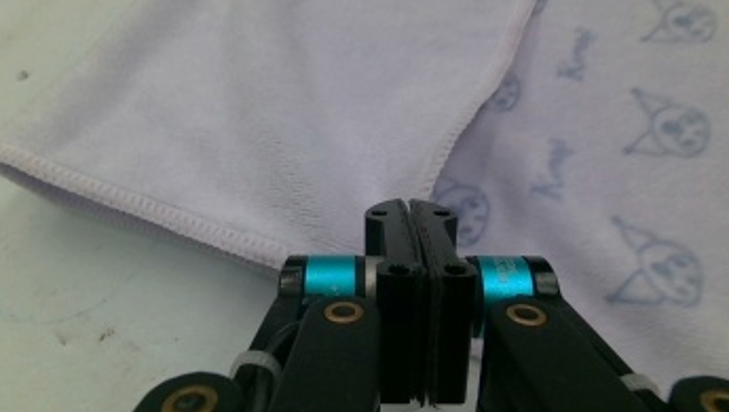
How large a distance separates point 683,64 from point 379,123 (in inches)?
4.36

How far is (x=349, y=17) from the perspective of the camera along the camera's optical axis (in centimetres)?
19.6

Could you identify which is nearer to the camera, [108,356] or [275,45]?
[108,356]

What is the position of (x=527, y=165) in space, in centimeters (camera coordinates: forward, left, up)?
(15.2, -5.4, 1.3)

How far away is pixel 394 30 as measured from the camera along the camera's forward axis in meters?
0.189

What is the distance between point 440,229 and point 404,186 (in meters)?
0.049

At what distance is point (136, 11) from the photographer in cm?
20.0

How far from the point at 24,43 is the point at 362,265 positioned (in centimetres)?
23.1

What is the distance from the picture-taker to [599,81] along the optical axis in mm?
166

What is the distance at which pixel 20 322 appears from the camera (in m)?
0.147

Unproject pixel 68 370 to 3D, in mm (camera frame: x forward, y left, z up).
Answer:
(137, 90, -50)

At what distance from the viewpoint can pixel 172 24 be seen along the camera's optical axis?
0.660 ft

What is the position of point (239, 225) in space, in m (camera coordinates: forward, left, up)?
(0.141, 0.038, -0.006)

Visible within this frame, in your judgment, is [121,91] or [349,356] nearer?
[349,356]

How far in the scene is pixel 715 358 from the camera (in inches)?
4.66

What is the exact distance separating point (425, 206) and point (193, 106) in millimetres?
108

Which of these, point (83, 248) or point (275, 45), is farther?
point (275, 45)

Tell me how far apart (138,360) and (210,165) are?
0.068 metres

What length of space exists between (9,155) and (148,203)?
54mm

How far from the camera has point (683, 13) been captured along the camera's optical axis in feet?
0.577

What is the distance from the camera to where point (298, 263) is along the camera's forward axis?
0.296ft

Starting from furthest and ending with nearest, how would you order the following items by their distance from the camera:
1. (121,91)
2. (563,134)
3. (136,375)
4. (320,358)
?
(121,91) → (563,134) → (136,375) → (320,358)

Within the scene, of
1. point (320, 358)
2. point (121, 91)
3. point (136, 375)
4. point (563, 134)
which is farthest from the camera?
point (121, 91)
